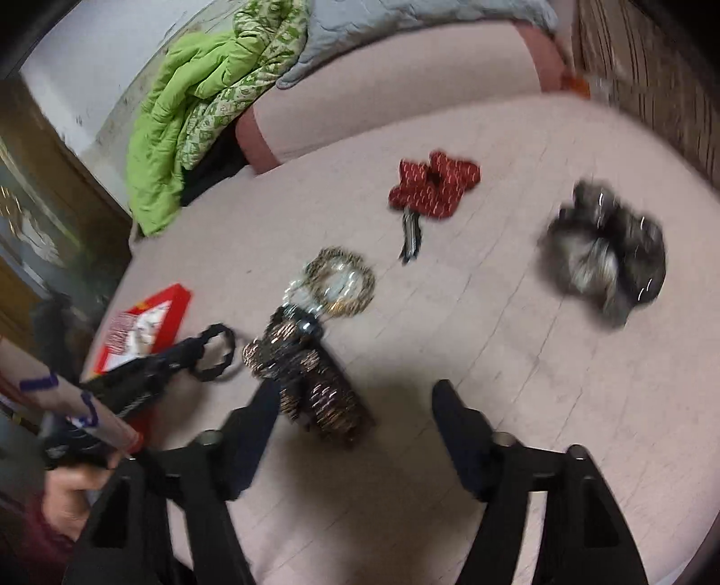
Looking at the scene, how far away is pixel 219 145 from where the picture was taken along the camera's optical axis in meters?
0.569

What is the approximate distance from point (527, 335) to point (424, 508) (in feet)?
0.399

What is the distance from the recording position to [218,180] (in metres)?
0.633

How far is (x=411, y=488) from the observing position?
0.425 feet

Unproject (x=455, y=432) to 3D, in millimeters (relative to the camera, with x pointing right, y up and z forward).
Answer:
(34, -41, 82)

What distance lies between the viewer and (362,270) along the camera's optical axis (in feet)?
0.769

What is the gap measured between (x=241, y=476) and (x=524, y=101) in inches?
24.20

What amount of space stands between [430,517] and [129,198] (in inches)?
42.47

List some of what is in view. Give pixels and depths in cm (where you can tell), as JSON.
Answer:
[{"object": "sequinned clip", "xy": [311, 383], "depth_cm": 17.6}, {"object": "cabinet", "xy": [32, 202]}]

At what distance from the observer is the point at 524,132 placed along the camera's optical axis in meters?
0.269

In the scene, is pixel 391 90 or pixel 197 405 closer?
pixel 197 405

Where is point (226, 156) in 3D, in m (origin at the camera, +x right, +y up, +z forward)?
(-0.348, 0.418, 0.605)

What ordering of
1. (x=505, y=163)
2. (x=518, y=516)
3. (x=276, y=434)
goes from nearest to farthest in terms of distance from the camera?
(x=518, y=516)
(x=276, y=434)
(x=505, y=163)

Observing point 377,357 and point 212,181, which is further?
point 212,181

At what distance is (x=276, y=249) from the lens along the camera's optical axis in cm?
32.4

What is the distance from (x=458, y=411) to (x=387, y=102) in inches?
22.43

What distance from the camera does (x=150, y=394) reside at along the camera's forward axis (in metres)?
0.147

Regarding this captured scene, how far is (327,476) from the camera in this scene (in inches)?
5.93
